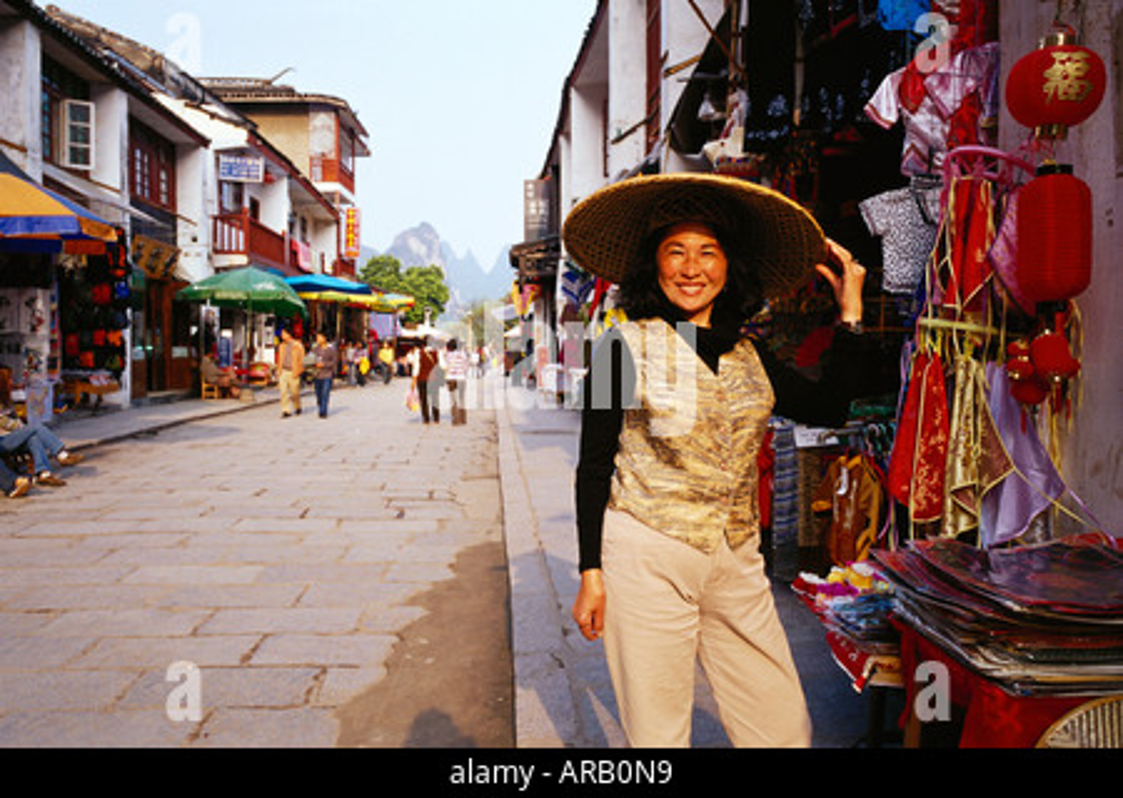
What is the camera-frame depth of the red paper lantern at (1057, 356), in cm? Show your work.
Opposite edges: (1054, 331), (1054, 382)
True span parallel to the image plane ≈ 16.7 cm
Span in the image = 382 - 331 = 51 px
Focal length ≈ 830 px
Distance = focal length · true span / span in the image = 830 · 16.7 / 51 = 271.8 cm
